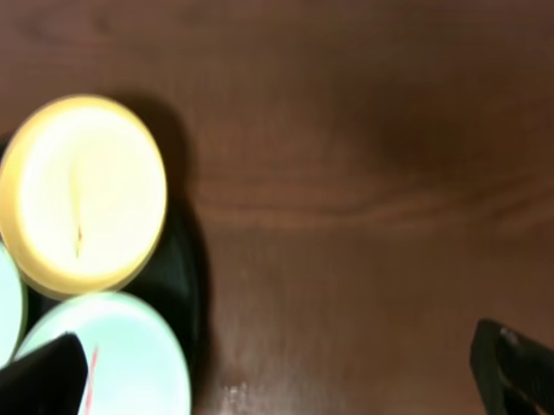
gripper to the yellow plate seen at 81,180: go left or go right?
left
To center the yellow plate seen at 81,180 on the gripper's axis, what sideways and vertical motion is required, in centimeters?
left 18.4 centimeters, down 5.7 centimeters
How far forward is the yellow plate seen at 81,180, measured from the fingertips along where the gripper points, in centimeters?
29.0 centimeters
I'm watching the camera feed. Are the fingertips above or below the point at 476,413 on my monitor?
above
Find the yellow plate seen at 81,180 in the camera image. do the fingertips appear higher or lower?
lower
